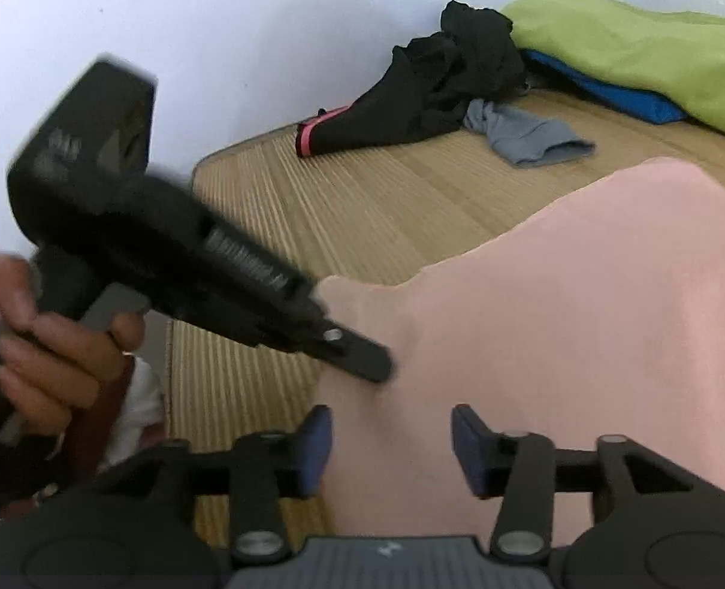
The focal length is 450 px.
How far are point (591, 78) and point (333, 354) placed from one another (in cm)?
52.6

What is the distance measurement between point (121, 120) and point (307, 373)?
0.17m

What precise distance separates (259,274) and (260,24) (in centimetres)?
62.4

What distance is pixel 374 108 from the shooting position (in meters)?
0.53

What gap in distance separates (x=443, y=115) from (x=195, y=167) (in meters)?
0.41

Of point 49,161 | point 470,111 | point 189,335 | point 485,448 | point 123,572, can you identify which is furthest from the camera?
point 470,111

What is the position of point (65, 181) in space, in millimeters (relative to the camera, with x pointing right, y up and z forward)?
(-122, 50, 150)

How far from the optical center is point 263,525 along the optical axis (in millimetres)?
63

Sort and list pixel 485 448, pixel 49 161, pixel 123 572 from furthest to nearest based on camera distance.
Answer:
1. pixel 49 161
2. pixel 485 448
3. pixel 123 572

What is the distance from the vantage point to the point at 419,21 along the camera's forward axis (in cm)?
65.5

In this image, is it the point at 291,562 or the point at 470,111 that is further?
the point at 470,111

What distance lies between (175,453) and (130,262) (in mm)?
110

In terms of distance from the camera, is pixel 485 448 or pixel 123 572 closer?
pixel 123 572

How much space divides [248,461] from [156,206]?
0.11 m

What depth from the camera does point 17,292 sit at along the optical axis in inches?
6.20

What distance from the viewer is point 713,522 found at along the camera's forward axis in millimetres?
48

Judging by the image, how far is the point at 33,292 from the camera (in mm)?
165

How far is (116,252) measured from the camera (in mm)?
168

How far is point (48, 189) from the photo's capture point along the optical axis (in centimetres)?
14.9

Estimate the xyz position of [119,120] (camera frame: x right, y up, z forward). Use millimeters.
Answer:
(-117, 86, 180)

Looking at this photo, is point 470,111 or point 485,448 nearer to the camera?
point 485,448

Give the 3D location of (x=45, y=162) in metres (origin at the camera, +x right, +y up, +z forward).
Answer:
(-0.138, 0.062, 0.152)

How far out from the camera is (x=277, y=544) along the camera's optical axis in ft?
0.19
